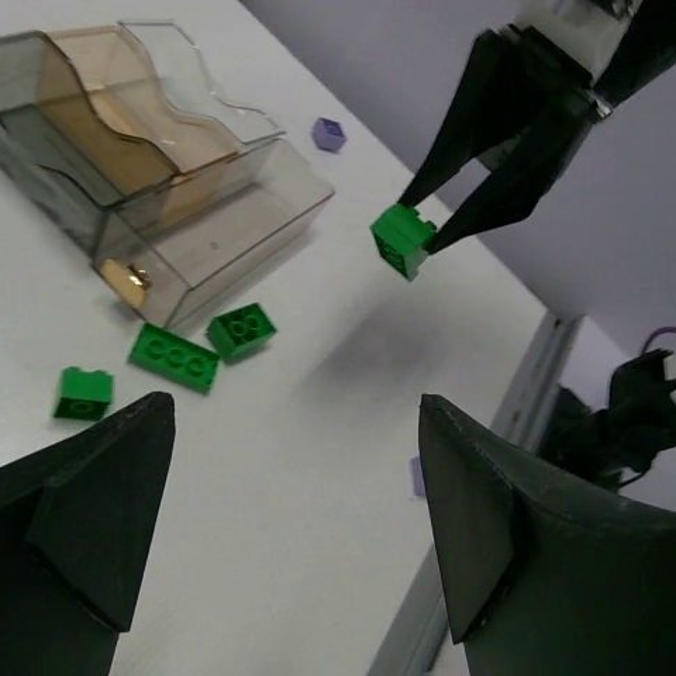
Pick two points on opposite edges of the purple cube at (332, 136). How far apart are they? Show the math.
Real span ≈ 4.2 cm
Endpoints: (312, 130), (344, 140)
Span in pixels = sqrt((344 - 312)^2 + (140 - 130)^2) = 34 px
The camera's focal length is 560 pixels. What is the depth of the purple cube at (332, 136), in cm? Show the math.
Distance from the camera = focal length * real span / span in pixels = 560 * 4.2 / 34 = 69.2 cm
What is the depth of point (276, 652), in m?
0.35
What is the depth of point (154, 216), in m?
0.45
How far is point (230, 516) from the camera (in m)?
0.38
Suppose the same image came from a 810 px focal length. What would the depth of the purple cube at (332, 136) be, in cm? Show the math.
Distance from the camera = focal length * real span / span in pixels = 810 * 4.2 / 34 = 100.1 cm
